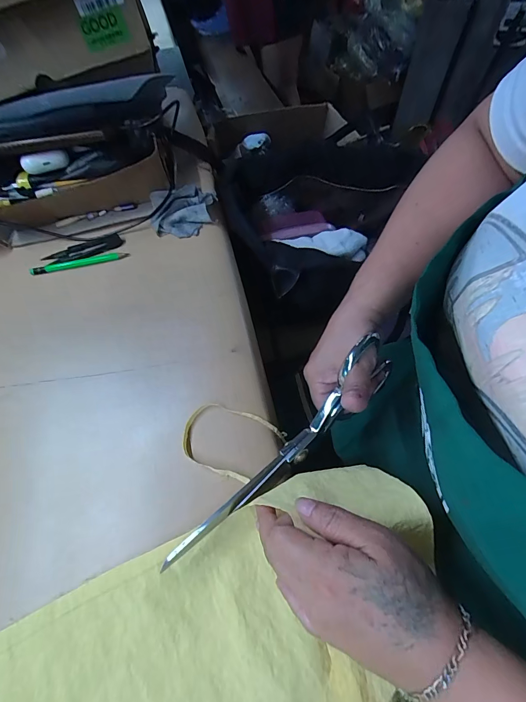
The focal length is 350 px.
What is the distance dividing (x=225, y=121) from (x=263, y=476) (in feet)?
3.171

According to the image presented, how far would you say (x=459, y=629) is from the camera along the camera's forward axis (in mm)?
171

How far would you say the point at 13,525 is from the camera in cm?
27.6

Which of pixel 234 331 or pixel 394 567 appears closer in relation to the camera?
pixel 394 567

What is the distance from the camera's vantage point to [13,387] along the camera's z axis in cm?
33.7

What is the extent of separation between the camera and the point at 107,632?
23.5 cm

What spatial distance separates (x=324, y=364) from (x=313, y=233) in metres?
0.285

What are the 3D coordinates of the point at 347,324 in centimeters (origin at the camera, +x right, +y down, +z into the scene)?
(7.0, -2.1, 28.4)

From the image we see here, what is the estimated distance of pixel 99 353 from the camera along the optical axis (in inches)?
14.07

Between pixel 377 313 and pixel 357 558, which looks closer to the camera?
pixel 357 558

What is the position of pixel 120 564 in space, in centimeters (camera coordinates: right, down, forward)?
(-10.4, 15.6, 25.3)

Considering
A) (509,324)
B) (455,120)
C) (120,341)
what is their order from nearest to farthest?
1. (509,324)
2. (120,341)
3. (455,120)

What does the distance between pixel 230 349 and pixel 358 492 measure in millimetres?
174

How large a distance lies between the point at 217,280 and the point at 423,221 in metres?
0.217

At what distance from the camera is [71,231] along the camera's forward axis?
44.3 cm

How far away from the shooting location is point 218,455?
297 mm

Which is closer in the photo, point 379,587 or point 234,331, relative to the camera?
point 379,587

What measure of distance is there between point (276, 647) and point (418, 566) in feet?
0.387

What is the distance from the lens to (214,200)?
45.8 centimetres

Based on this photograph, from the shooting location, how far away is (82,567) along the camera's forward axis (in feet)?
0.844

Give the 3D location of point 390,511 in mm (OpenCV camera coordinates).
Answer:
(81, 103, 221)

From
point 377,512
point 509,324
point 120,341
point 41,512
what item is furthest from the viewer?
point 120,341

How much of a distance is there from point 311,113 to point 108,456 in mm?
1003
